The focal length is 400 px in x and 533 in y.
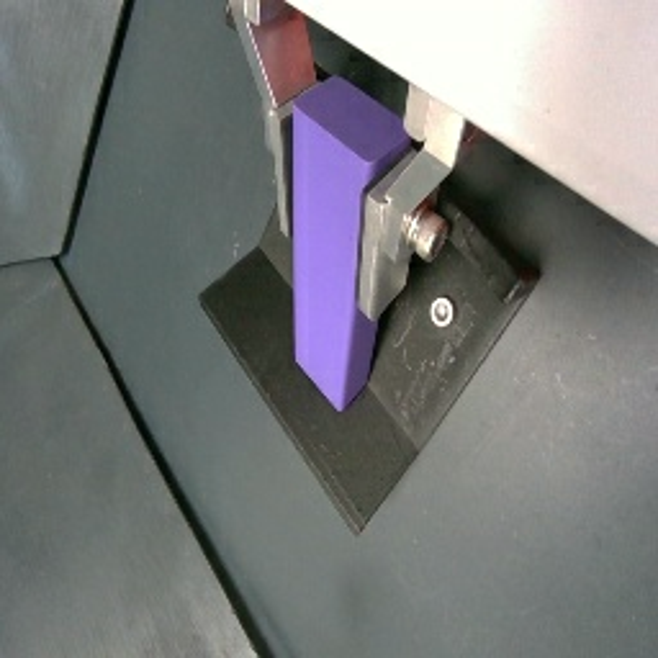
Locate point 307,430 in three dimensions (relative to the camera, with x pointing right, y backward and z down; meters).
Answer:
(-0.007, -0.186, 0.035)

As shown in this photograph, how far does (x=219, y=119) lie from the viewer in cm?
24.4

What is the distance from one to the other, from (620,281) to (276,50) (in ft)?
0.45

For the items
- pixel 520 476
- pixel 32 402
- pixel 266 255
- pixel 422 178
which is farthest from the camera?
pixel 32 402

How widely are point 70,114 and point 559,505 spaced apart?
0.36 metres

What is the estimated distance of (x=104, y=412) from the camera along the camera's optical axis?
11.84 inches

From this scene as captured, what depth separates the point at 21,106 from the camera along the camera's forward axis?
293mm

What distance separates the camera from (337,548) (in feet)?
0.73

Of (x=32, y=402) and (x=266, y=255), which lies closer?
(x=266, y=255)

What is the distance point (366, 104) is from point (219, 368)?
0.569ft

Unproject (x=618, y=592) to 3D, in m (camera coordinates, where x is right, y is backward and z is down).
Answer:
(0.115, -0.154, 0.077)

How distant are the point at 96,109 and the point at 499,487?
0.33 meters

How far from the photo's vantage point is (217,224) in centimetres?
25.2

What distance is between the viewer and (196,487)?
0.917ft

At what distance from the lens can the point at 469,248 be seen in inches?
4.47

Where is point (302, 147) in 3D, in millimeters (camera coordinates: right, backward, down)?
(-6, -127, -43)

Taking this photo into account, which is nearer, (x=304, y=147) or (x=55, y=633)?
(x=304, y=147)

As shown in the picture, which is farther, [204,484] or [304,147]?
[204,484]

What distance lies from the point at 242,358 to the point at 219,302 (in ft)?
0.09

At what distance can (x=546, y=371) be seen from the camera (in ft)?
0.53

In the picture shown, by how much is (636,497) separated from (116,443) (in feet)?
1.00

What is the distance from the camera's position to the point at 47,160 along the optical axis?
309mm

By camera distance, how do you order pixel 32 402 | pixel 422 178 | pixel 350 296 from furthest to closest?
pixel 32 402 > pixel 350 296 > pixel 422 178
